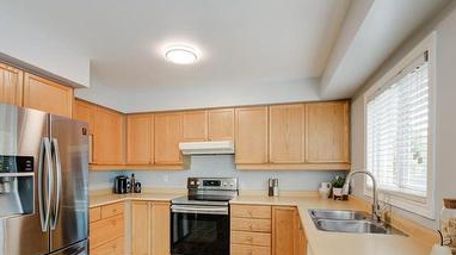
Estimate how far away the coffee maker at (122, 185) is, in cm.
356.4
